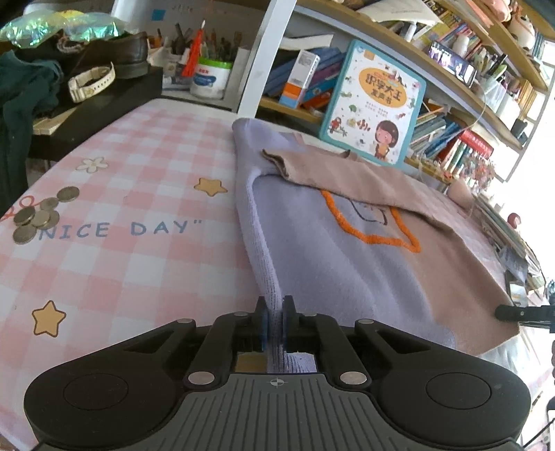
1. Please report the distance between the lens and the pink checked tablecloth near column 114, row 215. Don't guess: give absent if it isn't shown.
18.3 cm
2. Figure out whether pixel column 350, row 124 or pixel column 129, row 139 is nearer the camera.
Pixel column 129, row 139
